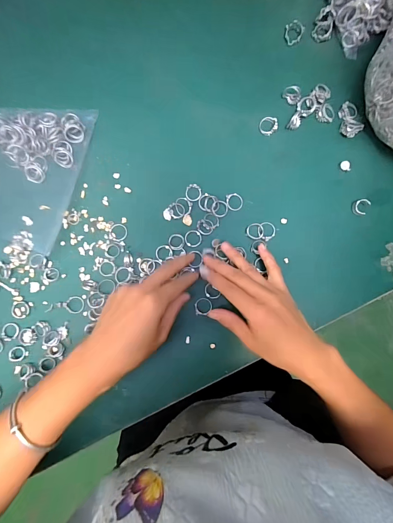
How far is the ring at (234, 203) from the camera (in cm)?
35.5
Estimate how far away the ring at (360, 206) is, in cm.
34.9
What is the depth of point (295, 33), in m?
0.36
